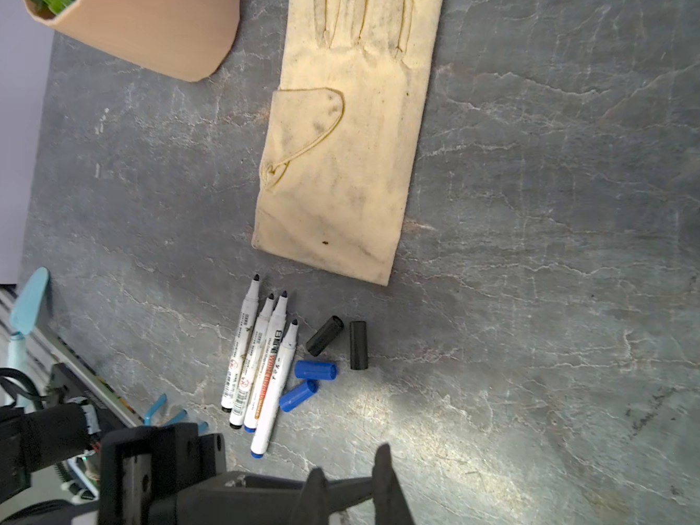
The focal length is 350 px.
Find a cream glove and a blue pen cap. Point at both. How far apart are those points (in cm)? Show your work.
Cream glove: pixel (358, 50), depth: about 26.3 cm
Blue pen cap: pixel (306, 389), depth: about 28.7 cm
Gap in the image plane: about 24.8 cm
Depth gap = 28.7 - 26.3 = 2.4 cm
Distance = sqrt(gap in the image plane^2 + depth gap^2) = sqrt(24.8^2 + 2.4^2) = 24.9 cm
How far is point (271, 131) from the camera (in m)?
0.299
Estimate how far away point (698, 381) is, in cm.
18.6
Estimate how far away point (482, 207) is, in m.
0.234
